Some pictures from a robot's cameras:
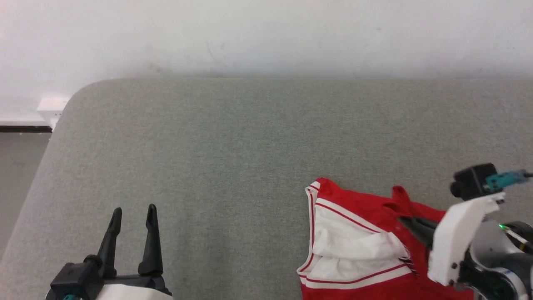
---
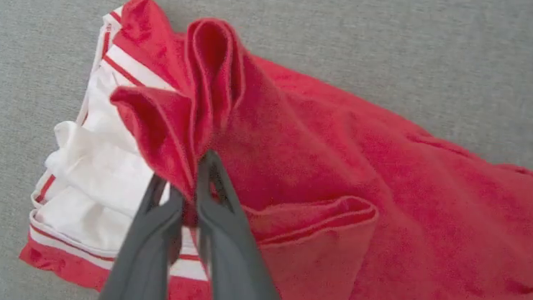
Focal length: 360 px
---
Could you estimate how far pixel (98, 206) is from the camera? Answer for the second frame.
0.195 meters
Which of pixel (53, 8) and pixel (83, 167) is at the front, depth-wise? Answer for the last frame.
pixel (83, 167)
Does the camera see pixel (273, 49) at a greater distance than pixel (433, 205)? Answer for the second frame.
yep
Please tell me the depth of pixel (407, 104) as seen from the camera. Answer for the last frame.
0.213 meters
